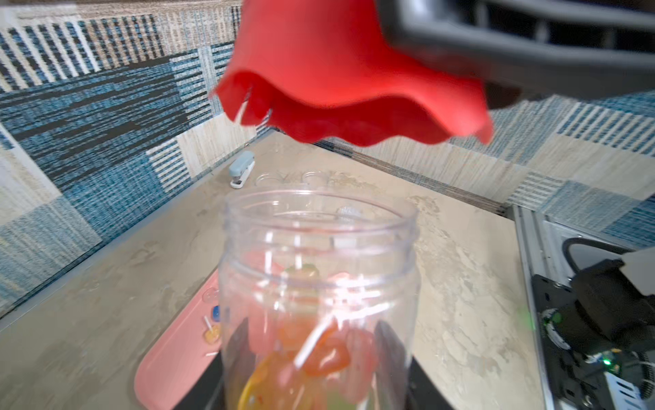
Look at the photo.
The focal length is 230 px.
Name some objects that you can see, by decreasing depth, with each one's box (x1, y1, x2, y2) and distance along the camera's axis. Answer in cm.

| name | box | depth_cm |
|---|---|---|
| blue stapler | [229, 151, 255, 189] | 53.4 |
| colorful candy | [202, 287, 220, 304] | 37.7 |
| colorful candy | [203, 325, 221, 344] | 33.3 |
| pink tray | [134, 270, 220, 410] | 30.5 |

